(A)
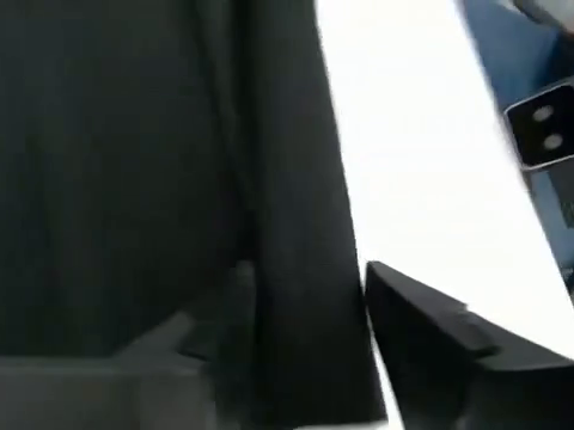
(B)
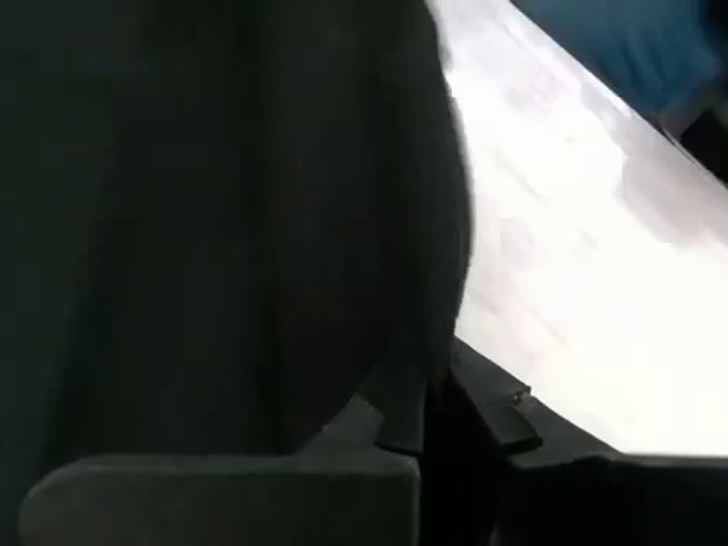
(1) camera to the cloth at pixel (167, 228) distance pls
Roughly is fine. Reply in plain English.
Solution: The distance from the camera to the cloth at pixel (167, 228) is 166 mm.
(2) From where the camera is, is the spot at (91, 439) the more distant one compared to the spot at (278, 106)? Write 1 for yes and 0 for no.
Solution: 0
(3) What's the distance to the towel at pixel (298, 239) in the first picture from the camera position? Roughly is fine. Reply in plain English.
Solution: The camera sees the towel at pixel (298, 239) in the first picture at a depth of 102 mm.
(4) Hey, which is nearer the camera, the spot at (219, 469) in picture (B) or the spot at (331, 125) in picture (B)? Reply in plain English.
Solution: Between the spot at (219, 469) in picture (B) and the spot at (331, 125) in picture (B), the one closer to the camera is the spot at (219, 469) in picture (B).
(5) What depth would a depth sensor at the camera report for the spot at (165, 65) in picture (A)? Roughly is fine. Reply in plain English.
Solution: From the look of it, the spot at (165, 65) in picture (A) is 138 mm from the camera.
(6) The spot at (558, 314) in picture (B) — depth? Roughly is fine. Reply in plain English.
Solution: The spot at (558, 314) in picture (B) lies at roughly 188 mm from the camera.
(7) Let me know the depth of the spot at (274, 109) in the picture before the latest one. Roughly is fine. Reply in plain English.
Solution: The camera is separated from the spot at (274, 109) in the picture before the latest one by 114 mm.
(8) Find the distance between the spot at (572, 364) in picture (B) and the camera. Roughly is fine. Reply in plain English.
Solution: The estimated depth of the spot at (572, 364) in picture (B) from the camera is 179 mm.
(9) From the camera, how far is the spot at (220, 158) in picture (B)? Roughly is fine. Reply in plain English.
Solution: The photo places the spot at (220, 158) in picture (B) at a depth of 178 mm.
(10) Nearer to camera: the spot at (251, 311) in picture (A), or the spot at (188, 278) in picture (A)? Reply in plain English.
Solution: Of the spot at (251, 311) in picture (A) and the spot at (188, 278) in picture (A), the lower depth value goes to the spot at (251, 311) in picture (A).
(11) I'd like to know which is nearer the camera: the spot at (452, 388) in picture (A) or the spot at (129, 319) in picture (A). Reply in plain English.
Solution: For the spot at (452, 388) in picture (A) versus the spot at (129, 319) in picture (A), closer to the camera is the spot at (452, 388) in picture (A).
